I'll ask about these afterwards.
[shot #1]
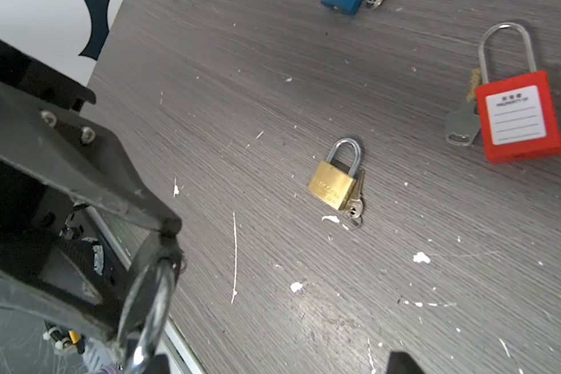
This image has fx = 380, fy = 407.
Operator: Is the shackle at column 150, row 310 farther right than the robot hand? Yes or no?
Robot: no
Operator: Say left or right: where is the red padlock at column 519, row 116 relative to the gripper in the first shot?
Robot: right
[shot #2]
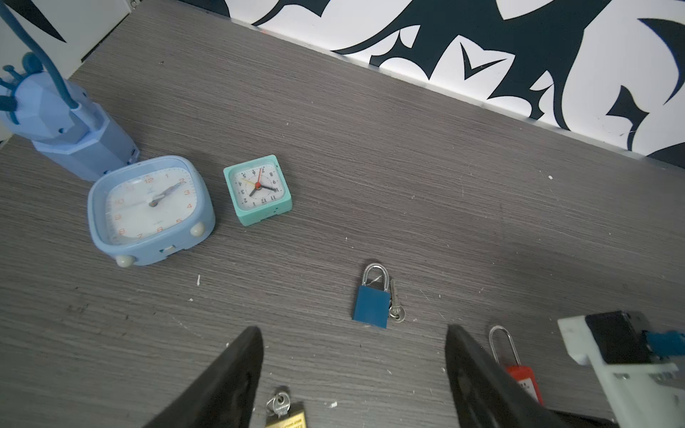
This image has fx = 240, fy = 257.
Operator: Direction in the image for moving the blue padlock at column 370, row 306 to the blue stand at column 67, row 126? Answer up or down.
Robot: up
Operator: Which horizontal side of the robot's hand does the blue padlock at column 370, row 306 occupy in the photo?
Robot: right
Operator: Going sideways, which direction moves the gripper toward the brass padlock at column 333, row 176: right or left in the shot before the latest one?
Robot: right
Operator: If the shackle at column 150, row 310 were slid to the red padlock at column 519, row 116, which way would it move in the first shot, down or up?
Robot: up
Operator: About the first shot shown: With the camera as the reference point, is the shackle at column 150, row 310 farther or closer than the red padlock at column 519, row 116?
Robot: closer
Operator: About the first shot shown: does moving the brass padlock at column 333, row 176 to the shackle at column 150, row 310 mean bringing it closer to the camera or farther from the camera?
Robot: closer
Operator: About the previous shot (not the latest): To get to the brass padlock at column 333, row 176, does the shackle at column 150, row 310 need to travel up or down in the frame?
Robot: up
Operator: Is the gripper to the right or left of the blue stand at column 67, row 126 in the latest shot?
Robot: right
